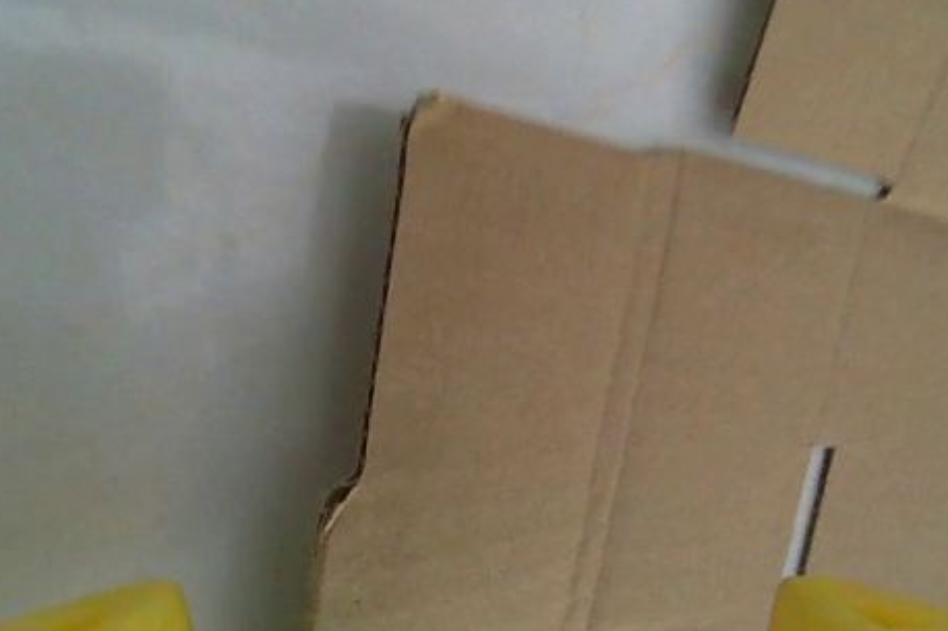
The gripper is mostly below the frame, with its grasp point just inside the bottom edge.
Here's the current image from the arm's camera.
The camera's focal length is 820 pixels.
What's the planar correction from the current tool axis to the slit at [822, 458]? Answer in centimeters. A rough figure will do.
right by 7 centimeters; down by 3 centimeters

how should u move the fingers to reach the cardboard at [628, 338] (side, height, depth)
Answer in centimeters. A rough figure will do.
right by 3 centimeters; up by 1 centimeter; forward by 5 centimeters

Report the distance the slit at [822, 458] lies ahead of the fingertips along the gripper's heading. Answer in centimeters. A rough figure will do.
7 centimeters

